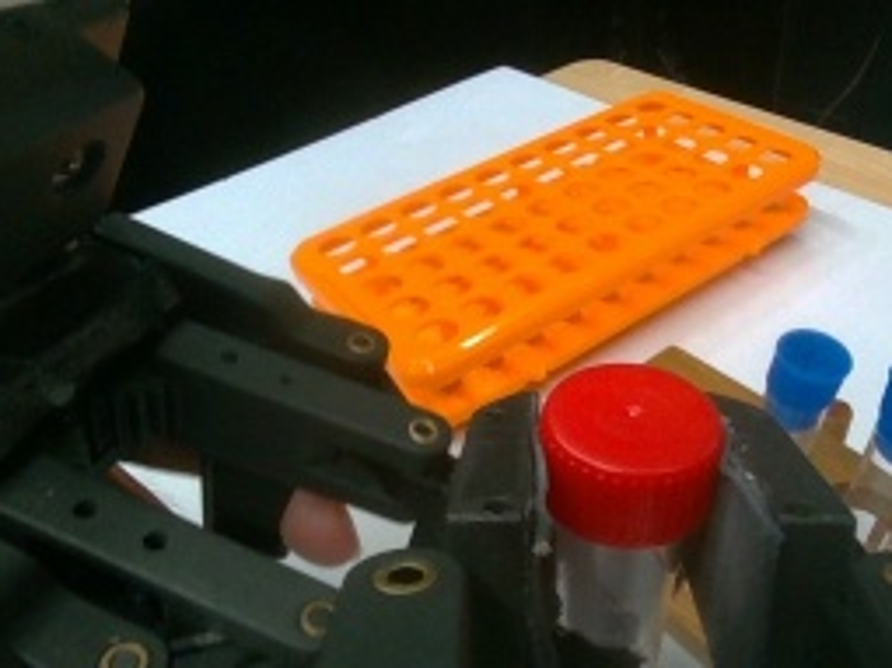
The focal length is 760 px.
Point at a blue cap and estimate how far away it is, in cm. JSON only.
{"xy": [813, 358], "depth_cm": 16.2}
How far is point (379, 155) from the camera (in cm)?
53.0
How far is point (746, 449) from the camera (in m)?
0.086
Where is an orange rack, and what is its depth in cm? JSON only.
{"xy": [508, 267], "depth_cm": 33.0}
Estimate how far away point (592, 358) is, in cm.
35.4
